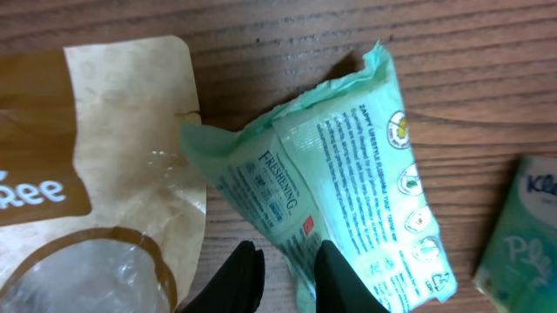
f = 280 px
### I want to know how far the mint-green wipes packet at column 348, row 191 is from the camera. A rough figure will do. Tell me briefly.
That's 0.11 metres.

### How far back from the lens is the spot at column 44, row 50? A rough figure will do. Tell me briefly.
Its depth is about 0.10 metres.

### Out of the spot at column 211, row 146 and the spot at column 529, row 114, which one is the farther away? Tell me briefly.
The spot at column 529, row 114, by depth.

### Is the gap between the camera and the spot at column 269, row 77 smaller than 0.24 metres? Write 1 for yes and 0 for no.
1

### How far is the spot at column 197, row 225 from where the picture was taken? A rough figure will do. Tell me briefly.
About 0.12 metres from the camera.

